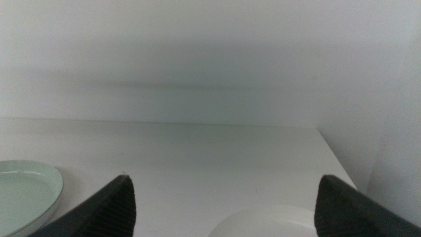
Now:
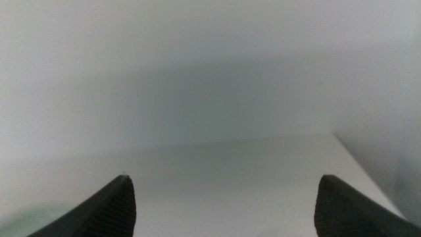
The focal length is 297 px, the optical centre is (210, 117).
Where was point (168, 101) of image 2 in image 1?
[157, 74]
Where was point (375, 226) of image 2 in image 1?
on the gripper
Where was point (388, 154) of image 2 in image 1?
[366, 153]
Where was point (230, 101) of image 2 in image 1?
[220, 82]
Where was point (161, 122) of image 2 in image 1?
[147, 95]
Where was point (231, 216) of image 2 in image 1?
[210, 194]
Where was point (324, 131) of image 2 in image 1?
[309, 124]
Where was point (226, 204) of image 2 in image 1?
[206, 182]
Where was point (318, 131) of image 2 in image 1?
[303, 123]
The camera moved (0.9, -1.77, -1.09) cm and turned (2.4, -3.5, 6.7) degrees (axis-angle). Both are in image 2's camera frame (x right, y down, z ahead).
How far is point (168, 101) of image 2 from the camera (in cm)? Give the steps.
In image 1: (157, 74)
Lens distortion: small
Without the rotation = (157, 74) rotated by (-2.4, 3.5, -6.7) degrees = (172, 92)
Disparity in y = 92 - 101 = -9 px, too small to triangulate
Estimated depth ≈ 65.3 cm
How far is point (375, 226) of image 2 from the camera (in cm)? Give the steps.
In image 1: it moves with the camera, so can't triangulate
Estimated depth ≈ 8.1 cm
